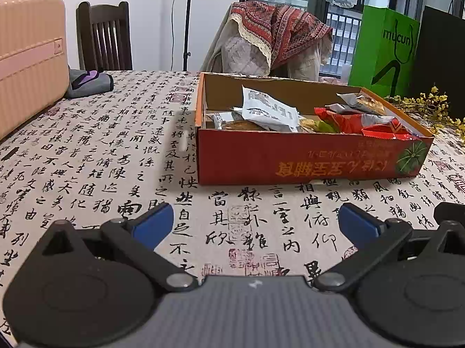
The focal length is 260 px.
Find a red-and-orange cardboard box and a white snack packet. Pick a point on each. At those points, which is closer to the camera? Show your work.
Red-and-orange cardboard box: pixel (228, 156), depth ≈ 26.9 cm
White snack packet: pixel (261, 109), depth ≈ 31.4 cm
Compare the depths: 26.9 < 31.4
Answer: red-and-orange cardboard box
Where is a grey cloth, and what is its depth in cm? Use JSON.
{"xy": [84, 83], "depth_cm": 51.5}
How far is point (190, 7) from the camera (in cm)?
157.4
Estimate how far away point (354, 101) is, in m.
0.376
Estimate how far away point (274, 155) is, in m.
0.277
